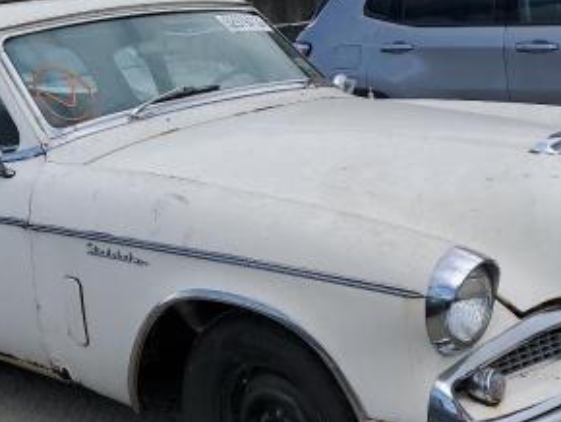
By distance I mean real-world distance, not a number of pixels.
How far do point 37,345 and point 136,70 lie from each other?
1149mm

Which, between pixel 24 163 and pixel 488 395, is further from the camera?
pixel 24 163

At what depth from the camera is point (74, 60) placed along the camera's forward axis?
12.5 ft

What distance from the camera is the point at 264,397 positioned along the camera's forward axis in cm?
295

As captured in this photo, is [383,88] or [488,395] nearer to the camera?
[488,395]

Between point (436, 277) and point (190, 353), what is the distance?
1.04 meters

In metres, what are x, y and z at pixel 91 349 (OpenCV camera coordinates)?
(-0.65, 0.48, 3.34)

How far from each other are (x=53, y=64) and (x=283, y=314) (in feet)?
5.37

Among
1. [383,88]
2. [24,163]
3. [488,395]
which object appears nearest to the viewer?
[488,395]

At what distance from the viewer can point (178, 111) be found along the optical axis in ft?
12.4

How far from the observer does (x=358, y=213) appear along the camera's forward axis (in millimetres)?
2725

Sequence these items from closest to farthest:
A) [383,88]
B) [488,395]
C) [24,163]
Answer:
[488,395], [24,163], [383,88]

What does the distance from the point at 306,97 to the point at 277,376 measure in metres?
1.69

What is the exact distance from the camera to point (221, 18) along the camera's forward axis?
14.5 feet

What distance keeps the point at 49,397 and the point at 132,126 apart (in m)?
1.46

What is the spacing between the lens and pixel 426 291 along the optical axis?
2.42m

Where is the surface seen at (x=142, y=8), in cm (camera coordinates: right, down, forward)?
(-58, -85, 413)

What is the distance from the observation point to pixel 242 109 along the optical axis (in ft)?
13.0

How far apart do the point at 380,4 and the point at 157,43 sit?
10.9 feet

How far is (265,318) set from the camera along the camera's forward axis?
9.23 ft

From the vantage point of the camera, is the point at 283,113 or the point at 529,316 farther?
the point at 283,113

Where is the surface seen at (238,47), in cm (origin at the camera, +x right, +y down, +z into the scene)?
(-18, -72, 433)

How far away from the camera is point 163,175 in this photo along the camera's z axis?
317cm
